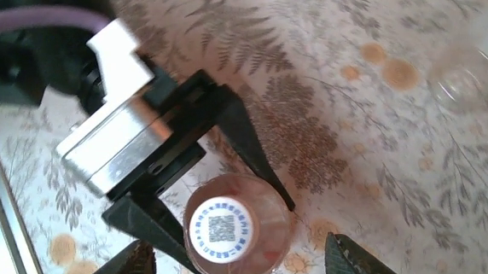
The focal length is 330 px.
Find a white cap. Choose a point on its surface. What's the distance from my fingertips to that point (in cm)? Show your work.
Where the fingertips would meet: at (240, 252), depth: about 9.6 cm
White cap: at (223, 228), depth: about 14.6 cm
Forward = object depth - fingertip depth = 14.6 - 9.6 = 5.0 cm
Right of the fingertips: about -0.6 cm
Down from the fingertips: about 0.6 cm
Straight-line distance = sqrt(forward^2 + right^2 + down^2) = sqrt(5.0^2 + (-0.6)^2 + 0.6^2) = 5.1 cm
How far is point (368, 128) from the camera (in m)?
0.358
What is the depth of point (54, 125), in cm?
39.1
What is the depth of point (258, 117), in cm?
37.3
